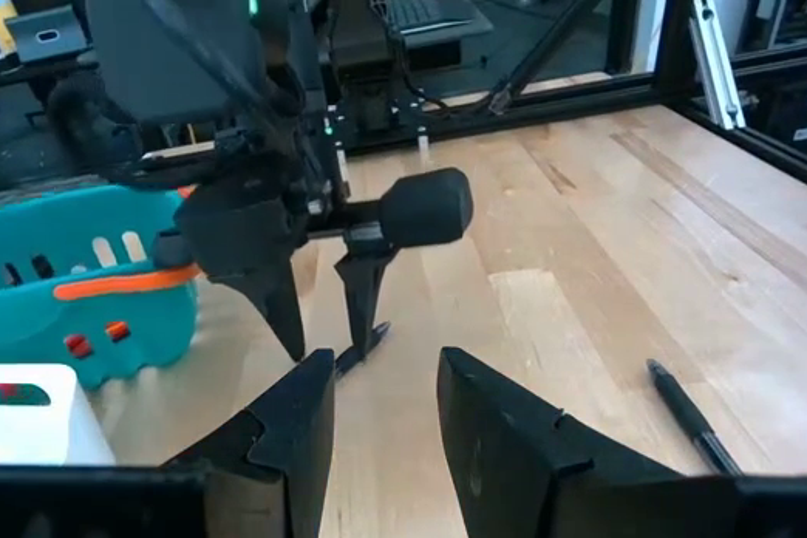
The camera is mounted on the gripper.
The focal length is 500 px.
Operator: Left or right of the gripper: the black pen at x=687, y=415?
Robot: right
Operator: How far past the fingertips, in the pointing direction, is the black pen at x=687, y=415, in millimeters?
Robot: 124
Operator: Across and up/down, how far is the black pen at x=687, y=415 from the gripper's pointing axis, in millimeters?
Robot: 169 right, then 98 down
